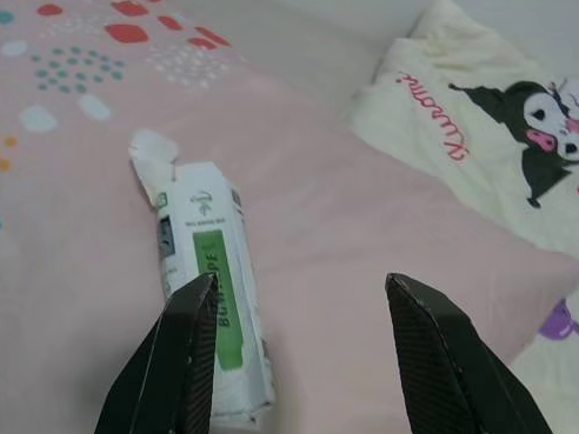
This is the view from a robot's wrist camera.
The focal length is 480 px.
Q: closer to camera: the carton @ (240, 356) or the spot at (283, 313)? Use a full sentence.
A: Depth-wise, of the carton @ (240, 356) and the spot at (283, 313), the nearer is the carton @ (240, 356).
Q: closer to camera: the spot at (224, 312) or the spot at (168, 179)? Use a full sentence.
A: Depth-wise, of the spot at (224, 312) and the spot at (168, 179), the nearer is the spot at (224, 312).
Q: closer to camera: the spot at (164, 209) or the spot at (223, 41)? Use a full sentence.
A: Depth-wise, of the spot at (164, 209) and the spot at (223, 41), the nearer is the spot at (164, 209).
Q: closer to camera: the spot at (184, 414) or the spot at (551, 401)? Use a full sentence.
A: Depth-wise, of the spot at (184, 414) and the spot at (551, 401), the nearer is the spot at (184, 414).
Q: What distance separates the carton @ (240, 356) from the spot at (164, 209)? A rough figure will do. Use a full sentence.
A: Measured point to point, the carton @ (240, 356) and the spot at (164, 209) are 9 centimeters apart.
